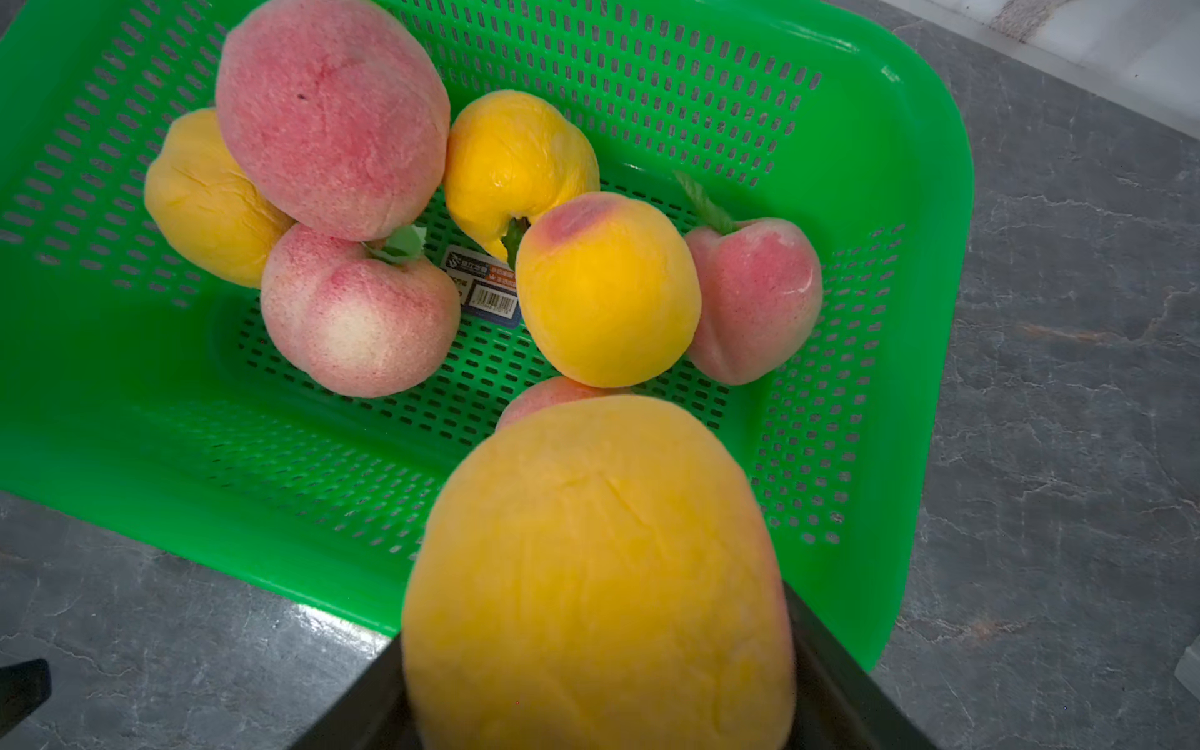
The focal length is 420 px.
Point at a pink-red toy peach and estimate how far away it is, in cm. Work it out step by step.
Pixel: (360, 316)
Edges: (336, 391), (372, 257)
Size in pixels = √((372 − 336)² + (391 − 257)²) = 139 px
Physical size ≈ 5.7 cm
Depth = focal length × physical size ÷ size in pixels = 420 × 5.7 ÷ 139 = 17.2 cm
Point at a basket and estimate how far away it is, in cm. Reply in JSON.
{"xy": [169, 433], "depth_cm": 17.7}
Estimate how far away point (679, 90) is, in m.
0.218
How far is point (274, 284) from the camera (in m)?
0.176
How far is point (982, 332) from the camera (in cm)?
26.2
